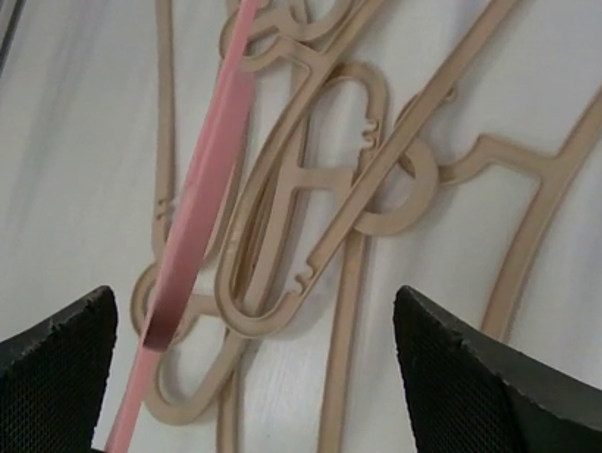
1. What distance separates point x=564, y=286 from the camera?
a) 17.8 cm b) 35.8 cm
b
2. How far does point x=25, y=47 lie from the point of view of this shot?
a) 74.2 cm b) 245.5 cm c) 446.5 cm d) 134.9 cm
a
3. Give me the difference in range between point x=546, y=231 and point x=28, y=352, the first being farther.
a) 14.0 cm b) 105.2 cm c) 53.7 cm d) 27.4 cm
d
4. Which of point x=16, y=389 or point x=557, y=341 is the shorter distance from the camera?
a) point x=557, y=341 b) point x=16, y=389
b
